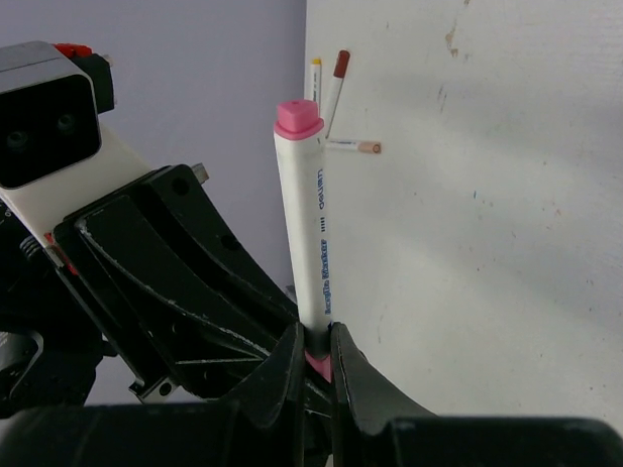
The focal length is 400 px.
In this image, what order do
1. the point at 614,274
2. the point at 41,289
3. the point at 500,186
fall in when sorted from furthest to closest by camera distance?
the point at 500,186 > the point at 614,274 > the point at 41,289

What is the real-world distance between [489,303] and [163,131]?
0.49 metres

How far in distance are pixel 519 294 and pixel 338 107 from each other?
324 mm

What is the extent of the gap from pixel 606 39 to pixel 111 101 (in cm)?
26.3

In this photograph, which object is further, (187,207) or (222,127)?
(222,127)

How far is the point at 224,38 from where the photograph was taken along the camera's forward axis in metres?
0.56

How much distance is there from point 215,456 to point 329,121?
0.53 metres

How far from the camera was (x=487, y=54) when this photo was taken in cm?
29.3

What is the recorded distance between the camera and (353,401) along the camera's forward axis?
71mm

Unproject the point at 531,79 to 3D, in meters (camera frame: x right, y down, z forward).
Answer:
(0.148, -0.104, 0.263)

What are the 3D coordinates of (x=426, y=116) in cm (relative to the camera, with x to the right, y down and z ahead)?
(10.6, -10.8, 36.4)

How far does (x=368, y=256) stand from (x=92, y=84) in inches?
15.43

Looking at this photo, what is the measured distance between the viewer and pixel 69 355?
0.23 metres

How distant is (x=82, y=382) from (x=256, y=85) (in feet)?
1.58

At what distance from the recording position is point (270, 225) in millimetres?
723

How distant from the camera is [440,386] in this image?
0.41 meters

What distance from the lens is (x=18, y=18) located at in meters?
0.46

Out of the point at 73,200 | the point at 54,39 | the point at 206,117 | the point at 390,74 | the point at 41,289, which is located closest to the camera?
the point at 73,200

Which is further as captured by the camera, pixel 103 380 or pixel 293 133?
pixel 103 380

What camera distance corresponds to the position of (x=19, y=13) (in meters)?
0.46

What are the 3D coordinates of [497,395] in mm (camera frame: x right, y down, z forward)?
(162, 142, 337)

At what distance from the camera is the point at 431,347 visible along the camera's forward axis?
16.25 inches

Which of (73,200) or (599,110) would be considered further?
(599,110)
